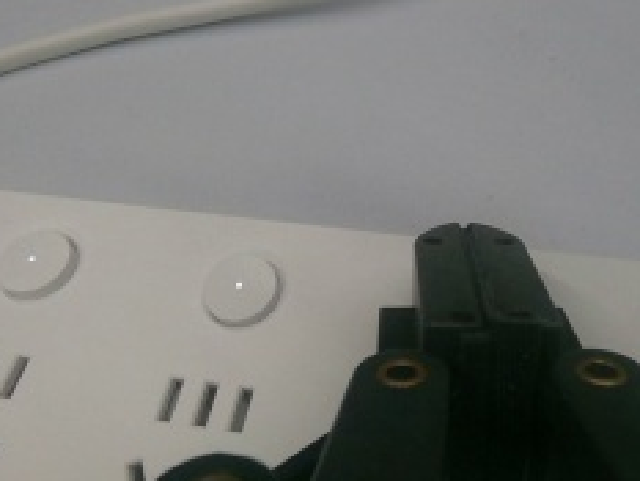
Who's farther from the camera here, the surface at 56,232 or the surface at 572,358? The surface at 56,232 sits farther back.
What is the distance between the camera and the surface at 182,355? 11.4 centimeters, roughly.
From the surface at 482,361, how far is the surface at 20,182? roughly 15.7 centimeters
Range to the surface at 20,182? It's 18.4 centimeters away.
